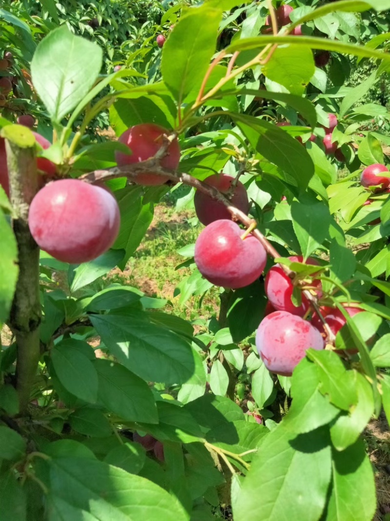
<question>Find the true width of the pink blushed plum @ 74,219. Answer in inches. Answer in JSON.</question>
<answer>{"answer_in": 1.9}</answer>
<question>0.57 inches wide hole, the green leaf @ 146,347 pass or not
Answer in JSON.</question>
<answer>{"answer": false}</answer>
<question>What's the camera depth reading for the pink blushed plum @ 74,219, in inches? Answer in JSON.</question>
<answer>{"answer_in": 13.8}</answer>
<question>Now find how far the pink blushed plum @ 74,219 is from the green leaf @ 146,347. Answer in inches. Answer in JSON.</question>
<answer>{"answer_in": 4.9}</answer>
